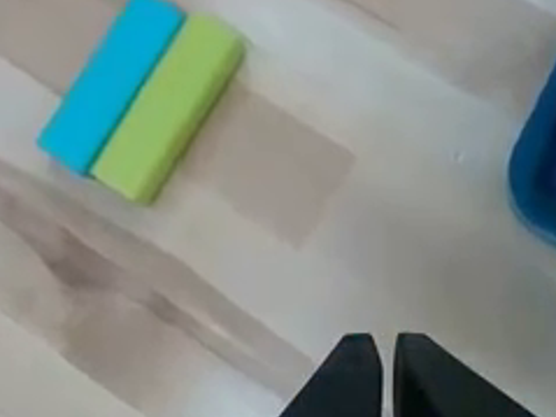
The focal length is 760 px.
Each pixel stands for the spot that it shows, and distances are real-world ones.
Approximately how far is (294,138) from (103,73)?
80mm

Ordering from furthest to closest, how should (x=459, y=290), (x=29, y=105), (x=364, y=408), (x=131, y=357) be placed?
(x=29, y=105), (x=131, y=357), (x=459, y=290), (x=364, y=408)

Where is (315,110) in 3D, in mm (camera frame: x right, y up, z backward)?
(15, 39, -305)

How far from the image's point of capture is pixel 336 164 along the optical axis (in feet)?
0.984

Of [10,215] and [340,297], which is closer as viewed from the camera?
[340,297]

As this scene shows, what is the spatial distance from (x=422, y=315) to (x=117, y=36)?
0.163 metres

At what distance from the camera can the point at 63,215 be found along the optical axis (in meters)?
0.319

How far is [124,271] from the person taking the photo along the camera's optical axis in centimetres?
31.0

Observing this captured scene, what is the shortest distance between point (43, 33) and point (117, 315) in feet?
0.409

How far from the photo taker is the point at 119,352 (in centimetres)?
30.6

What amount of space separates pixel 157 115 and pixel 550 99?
14.8 cm

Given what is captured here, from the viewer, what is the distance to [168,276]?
30.6 centimetres

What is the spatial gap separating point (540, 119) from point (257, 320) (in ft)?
0.426

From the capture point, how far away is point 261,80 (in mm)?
311

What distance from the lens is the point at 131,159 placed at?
30.1cm

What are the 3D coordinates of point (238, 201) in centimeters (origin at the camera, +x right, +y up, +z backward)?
(-1.5, 0.3, -30.5)

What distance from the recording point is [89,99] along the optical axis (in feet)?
1.011

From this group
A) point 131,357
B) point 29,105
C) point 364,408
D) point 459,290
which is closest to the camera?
point 364,408

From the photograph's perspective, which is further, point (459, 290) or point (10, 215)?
point (10, 215)

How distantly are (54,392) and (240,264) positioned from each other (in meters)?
0.092

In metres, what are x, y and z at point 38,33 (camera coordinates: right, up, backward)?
(-0.101, 0.074, -0.333)

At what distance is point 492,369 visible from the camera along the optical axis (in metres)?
0.277

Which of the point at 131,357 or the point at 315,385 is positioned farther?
the point at 131,357
